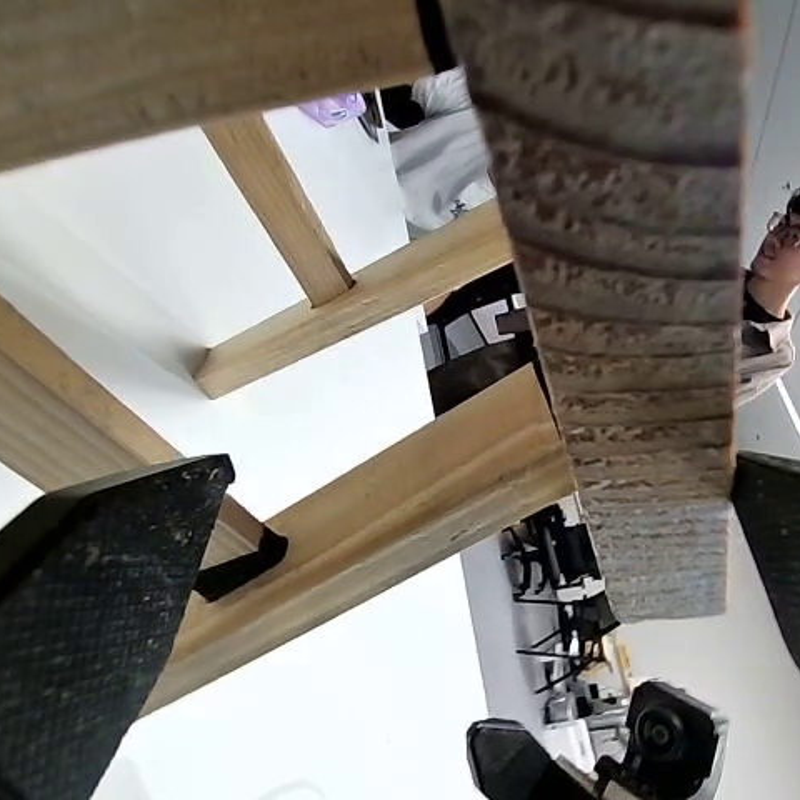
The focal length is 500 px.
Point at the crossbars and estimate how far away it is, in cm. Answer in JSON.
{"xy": [395, 502], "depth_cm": 12.5}
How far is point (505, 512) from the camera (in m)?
0.119
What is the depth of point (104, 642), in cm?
6.3
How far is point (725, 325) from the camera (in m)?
0.063
